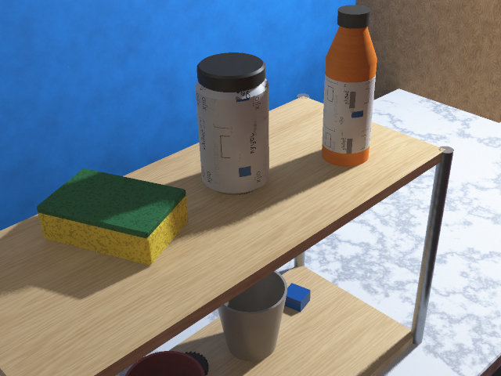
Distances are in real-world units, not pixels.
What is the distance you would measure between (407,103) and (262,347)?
2.750 ft

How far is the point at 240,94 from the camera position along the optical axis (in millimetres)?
550

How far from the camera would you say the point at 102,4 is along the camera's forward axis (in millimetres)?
1058

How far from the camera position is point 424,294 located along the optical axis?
2.526 ft

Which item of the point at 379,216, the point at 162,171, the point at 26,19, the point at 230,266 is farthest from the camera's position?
the point at 379,216

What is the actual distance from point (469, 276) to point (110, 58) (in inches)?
27.04

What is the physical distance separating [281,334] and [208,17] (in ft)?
2.18

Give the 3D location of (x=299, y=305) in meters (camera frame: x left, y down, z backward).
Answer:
(-0.065, 0.156, -0.847)

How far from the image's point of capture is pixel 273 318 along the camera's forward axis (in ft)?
2.44

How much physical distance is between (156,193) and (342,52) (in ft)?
0.71

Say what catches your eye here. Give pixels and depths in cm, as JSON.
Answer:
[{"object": "jar", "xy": [233, 122], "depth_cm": 56.0}, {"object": "bottle", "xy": [349, 89], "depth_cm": 60.4}]

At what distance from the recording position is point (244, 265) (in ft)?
1.70

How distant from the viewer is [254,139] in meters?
0.58

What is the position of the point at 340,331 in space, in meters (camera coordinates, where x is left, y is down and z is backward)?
(-0.115, 0.184, -0.820)

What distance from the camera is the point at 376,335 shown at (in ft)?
2.67

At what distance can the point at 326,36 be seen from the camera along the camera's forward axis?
1475 mm

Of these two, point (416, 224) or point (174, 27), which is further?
point (174, 27)

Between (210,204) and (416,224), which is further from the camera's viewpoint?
(416,224)
